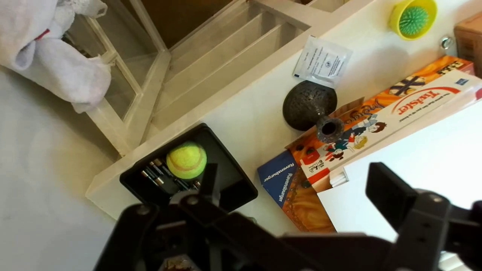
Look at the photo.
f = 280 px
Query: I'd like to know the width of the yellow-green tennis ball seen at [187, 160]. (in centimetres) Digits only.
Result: 6.3
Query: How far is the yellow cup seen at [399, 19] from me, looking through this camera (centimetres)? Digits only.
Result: 38.7
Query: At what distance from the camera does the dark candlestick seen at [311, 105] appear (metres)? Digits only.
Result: 0.448
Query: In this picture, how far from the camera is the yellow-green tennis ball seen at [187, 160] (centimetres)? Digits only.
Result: 43.7
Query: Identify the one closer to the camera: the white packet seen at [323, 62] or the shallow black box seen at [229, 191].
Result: white packet
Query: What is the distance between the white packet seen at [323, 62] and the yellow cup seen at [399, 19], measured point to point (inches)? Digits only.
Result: 4.5
